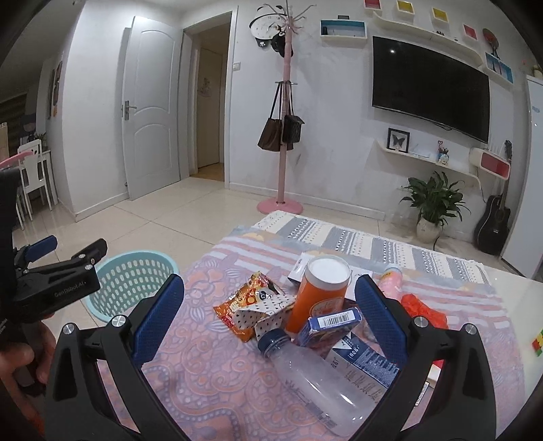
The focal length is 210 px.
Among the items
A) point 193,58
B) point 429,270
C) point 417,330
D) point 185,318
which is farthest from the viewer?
point 193,58

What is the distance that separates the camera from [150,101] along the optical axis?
1.67m

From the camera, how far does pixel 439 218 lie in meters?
1.16

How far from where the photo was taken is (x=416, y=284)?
1.152 ft

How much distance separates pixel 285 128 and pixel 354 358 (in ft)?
4.84

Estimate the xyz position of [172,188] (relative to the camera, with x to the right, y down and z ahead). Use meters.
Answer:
(-1.112, -0.367, 2.156)

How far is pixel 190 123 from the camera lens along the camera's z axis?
7.836ft

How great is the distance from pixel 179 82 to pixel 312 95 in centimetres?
165.2

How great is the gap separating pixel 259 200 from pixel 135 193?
1305 mm

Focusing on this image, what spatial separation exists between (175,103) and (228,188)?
1.27 m

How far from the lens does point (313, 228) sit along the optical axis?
1.890 feet

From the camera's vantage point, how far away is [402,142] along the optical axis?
4.286 feet

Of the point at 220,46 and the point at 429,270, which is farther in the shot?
the point at 220,46

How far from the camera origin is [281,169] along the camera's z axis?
159.5 centimetres

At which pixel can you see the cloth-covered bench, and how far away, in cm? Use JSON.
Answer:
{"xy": [204, 366], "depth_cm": 20.7}

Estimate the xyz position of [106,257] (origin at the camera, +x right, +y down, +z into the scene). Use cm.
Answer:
(-98.8, 22.4, 95.2)

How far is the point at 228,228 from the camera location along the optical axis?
1.40 m

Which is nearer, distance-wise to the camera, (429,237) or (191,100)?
(429,237)
